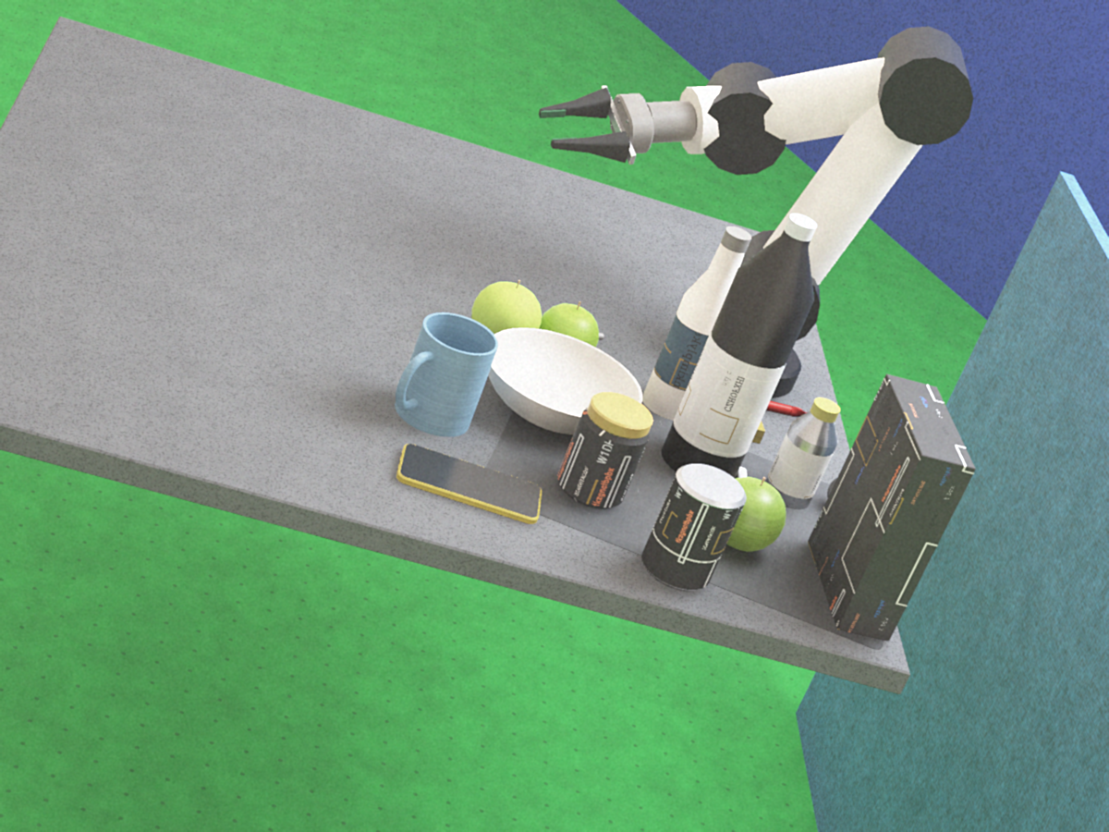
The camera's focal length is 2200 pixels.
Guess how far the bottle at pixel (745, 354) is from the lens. ~2.33 m
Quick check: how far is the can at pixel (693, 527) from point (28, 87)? ~1.08 m
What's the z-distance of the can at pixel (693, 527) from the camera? ~2.16 m
